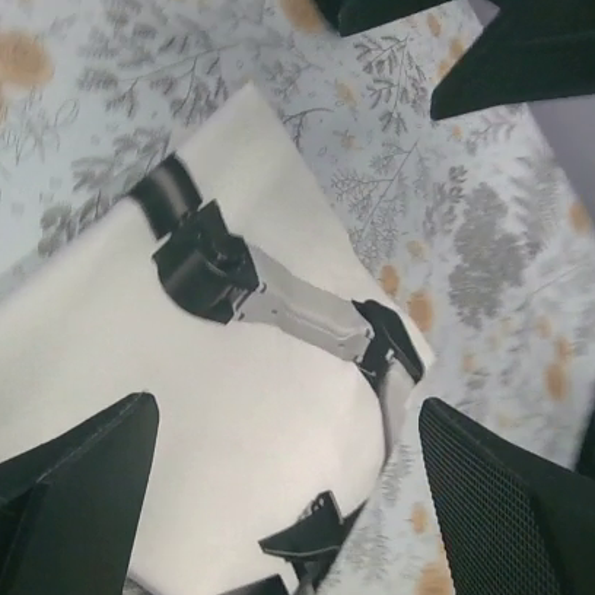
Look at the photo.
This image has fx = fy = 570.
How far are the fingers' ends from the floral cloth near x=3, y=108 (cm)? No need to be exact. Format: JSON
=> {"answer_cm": 23}
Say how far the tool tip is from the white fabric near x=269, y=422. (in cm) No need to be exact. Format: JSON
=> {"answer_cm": 15}
